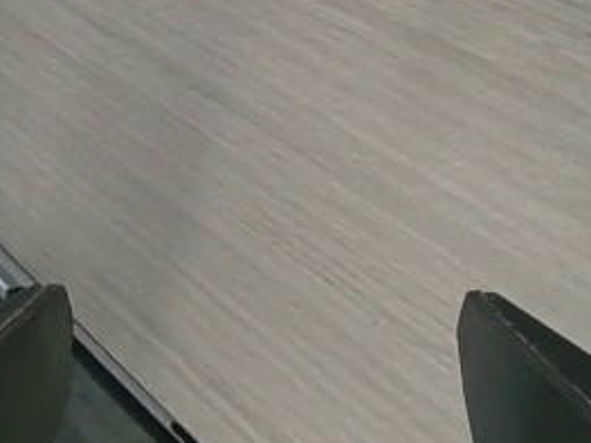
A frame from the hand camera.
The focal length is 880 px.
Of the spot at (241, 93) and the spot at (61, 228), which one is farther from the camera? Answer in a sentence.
Comparing the spot at (241, 93) and the spot at (61, 228), the more distant object is the spot at (61, 228).
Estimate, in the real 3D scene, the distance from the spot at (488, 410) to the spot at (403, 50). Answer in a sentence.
distance from the spot at (488, 410) to the spot at (403, 50) is roughly 23.9cm
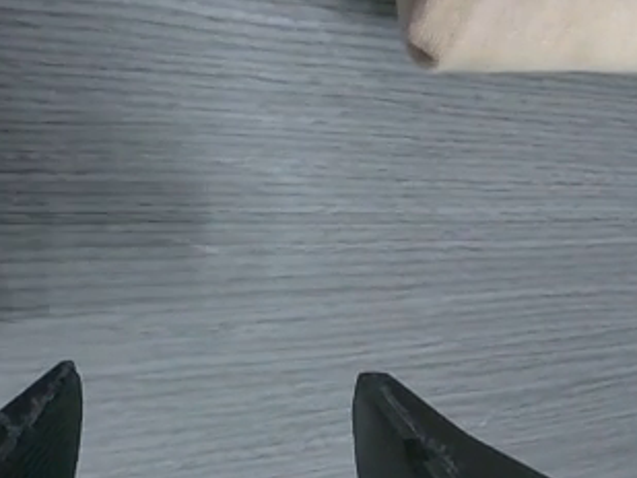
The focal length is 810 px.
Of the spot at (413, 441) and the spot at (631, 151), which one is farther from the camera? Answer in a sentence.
Comparing the spot at (413, 441) and the spot at (631, 151), the more distant object is the spot at (631, 151).
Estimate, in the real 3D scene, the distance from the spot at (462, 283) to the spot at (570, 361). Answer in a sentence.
distance from the spot at (462, 283) to the spot at (570, 361) is roughly 6.2cm
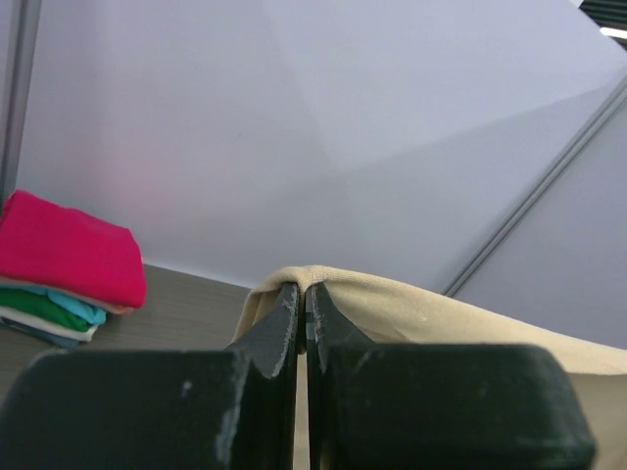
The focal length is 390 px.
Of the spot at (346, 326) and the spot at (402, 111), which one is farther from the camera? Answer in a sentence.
Comparing the spot at (346, 326) and the spot at (402, 111), the more distant object is the spot at (402, 111).
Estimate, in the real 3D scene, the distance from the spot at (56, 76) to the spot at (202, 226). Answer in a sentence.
distance from the spot at (56, 76) to the spot at (202, 226) is roughly 40.7cm
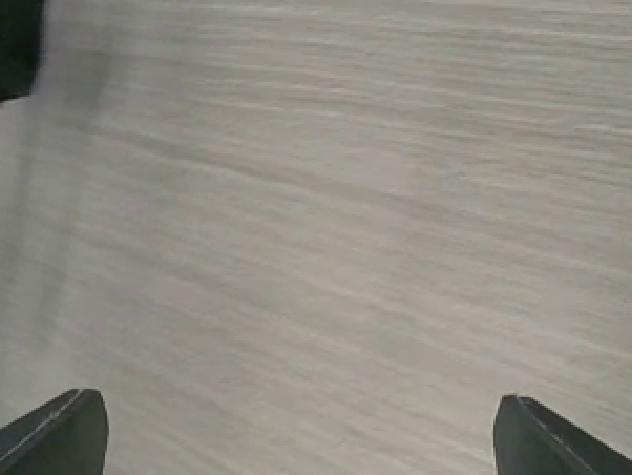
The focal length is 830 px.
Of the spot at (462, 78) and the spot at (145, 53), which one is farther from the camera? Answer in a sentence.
Comparing the spot at (462, 78) and the spot at (145, 53), the more distant object is the spot at (145, 53).
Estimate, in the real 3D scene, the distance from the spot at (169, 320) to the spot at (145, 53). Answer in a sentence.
distance from the spot at (169, 320) to the spot at (145, 53) is roughly 16.0cm
